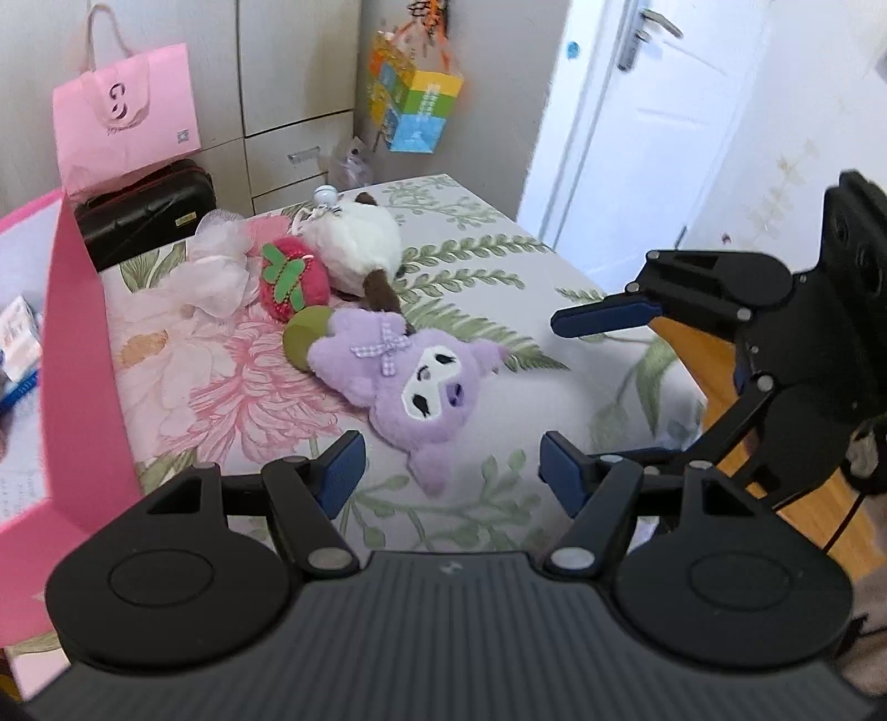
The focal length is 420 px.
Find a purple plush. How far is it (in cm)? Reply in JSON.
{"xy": [417, 384], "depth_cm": 23.2}
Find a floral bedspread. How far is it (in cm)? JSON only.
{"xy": [217, 394], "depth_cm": 24.2}
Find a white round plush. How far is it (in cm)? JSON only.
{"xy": [355, 241], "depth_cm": 27.8}
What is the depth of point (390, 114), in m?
0.77
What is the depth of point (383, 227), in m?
0.30
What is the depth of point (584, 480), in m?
0.10
